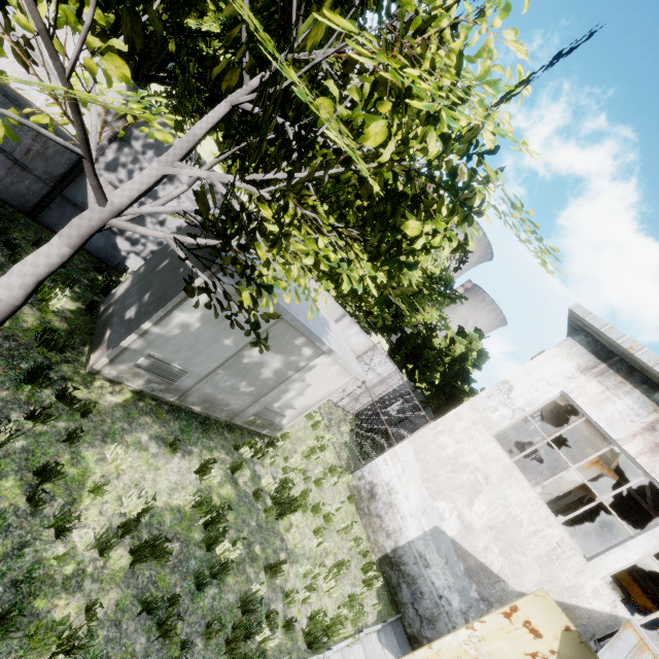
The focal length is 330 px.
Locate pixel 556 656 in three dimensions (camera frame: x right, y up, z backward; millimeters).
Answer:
(5203, -7492, -7551)

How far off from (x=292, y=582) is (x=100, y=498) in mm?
4544

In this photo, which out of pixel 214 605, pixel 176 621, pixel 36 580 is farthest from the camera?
pixel 214 605

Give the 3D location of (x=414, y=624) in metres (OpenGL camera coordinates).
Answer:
(2.47, -8.58, -9.58)

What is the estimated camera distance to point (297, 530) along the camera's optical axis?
8.38 meters

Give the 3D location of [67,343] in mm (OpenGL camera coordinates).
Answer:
(-4893, -260, -6152)

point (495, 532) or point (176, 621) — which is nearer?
point (176, 621)

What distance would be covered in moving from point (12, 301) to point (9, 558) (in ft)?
9.82

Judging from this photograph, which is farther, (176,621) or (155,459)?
(155,459)

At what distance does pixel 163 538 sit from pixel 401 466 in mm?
8458

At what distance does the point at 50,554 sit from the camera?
4098 millimetres

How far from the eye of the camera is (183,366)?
677 centimetres

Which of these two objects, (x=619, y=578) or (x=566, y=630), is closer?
(x=566, y=630)

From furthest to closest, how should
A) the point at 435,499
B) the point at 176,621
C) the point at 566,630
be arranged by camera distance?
the point at 435,499
the point at 566,630
the point at 176,621

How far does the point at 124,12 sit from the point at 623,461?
22960 millimetres

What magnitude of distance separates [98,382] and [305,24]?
261 inches

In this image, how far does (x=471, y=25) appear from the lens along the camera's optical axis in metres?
2.34

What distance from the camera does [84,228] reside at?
3.90 m

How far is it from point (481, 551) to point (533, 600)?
8.57 feet

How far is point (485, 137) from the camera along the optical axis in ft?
5.24

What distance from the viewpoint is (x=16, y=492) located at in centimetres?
419

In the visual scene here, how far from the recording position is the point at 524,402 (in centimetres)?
1081

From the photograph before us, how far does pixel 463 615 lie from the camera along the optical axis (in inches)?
360
